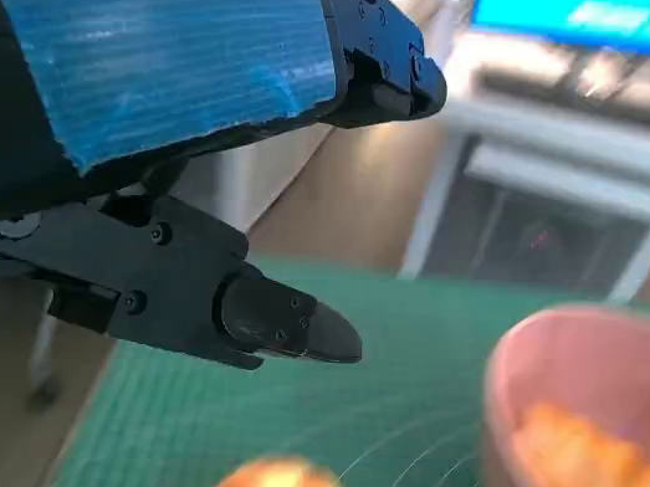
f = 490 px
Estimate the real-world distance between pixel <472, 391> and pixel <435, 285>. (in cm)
13.1 centimeters
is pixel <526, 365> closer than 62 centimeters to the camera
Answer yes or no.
yes
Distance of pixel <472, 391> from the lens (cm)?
36.1 centimeters
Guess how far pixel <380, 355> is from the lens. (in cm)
37.6 centimeters
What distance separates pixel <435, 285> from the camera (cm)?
47.1 centimeters
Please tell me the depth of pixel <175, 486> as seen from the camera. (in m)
0.264 meters
